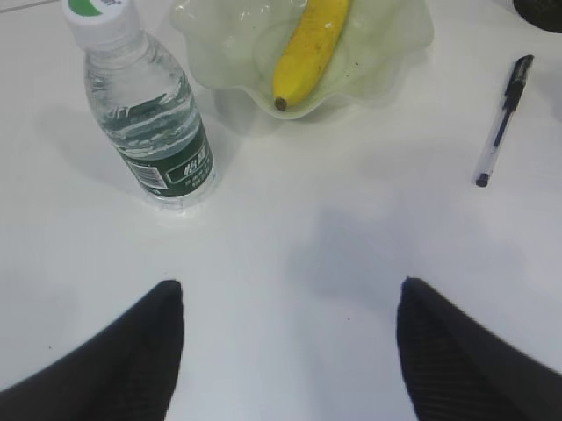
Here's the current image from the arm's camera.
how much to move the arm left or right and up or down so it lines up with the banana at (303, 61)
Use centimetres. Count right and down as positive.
[1.4, -4.8]

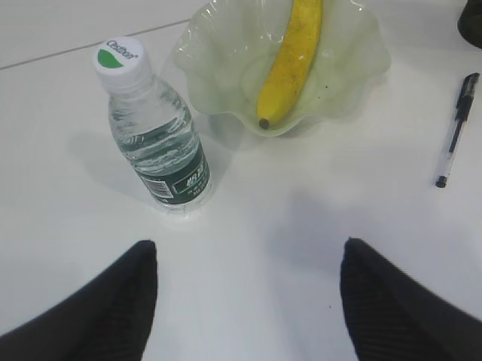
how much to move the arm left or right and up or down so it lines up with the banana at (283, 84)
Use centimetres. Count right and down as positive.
[3.8, -1.7]

